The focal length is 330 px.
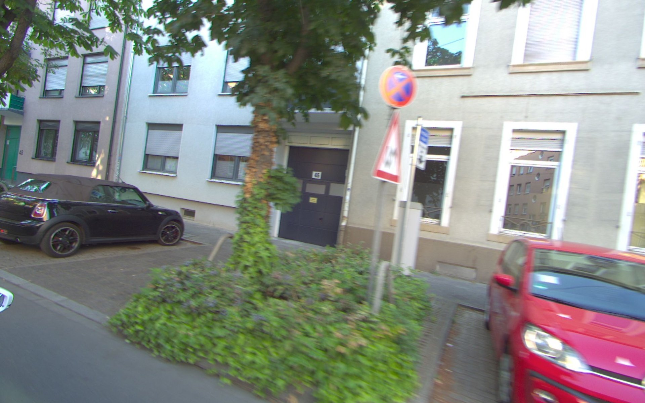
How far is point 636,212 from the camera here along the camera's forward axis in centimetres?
707

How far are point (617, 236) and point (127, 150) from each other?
16.2 metres

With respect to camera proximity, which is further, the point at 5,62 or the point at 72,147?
the point at 72,147

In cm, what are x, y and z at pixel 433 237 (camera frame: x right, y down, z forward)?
(286, 67, 861)

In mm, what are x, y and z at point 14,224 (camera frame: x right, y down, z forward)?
(-5285, 232, 5658)

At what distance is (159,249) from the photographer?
778 centimetres

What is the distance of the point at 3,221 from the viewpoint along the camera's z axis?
573cm

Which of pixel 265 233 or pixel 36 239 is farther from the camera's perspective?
pixel 36 239

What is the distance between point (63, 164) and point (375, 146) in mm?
15214

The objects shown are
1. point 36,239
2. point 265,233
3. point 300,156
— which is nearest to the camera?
point 265,233

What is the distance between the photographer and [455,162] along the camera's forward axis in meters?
8.47

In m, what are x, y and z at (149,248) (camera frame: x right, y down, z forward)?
(-4.06, 0.86, 7.72)

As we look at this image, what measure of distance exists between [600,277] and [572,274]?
2.50ft

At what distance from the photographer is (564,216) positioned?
7.45m

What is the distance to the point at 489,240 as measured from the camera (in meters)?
8.02

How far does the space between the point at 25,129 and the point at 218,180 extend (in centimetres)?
1335

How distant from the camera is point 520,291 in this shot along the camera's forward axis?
10.6ft

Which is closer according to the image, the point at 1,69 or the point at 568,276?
the point at 568,276

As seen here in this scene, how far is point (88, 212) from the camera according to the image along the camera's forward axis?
6264 millimetres

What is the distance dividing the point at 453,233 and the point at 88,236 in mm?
8049

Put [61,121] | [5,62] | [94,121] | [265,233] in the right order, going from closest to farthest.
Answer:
1. [265,233]
2. [5,62]
3. [94,121]
4. [61,121]

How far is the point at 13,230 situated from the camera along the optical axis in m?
5.67

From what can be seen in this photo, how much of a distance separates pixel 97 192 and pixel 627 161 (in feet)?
36.2
